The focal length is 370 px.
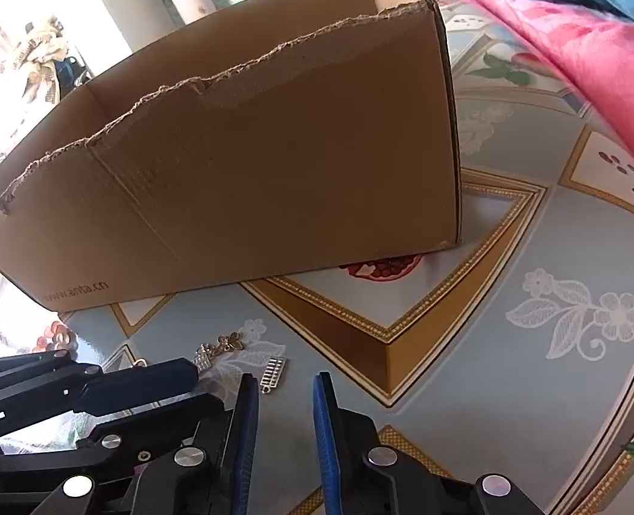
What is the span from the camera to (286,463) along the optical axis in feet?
0.408

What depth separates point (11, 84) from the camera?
4.299 ft

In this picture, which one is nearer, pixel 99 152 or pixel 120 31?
pixel 99 152

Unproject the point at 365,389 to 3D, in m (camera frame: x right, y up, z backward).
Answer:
(0.019, -0.050, -0.136)

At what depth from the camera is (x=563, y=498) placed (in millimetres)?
82

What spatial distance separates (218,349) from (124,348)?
0.216 feet

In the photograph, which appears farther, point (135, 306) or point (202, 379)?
point (135, 306)

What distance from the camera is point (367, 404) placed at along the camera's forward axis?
13.1cm

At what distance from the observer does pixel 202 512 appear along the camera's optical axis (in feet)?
0.188

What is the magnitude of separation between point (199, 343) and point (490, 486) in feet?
0.481

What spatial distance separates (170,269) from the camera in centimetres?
18.3

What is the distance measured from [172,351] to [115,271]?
0.058 meters

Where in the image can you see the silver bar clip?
(273,374)

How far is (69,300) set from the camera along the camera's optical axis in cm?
21.2

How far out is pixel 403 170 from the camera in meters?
0.133

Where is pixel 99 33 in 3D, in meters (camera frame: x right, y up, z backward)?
(-0.969, 1.083, -1.281)

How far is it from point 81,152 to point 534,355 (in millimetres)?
192

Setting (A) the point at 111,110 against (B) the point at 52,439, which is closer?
(B) the point at 52,439
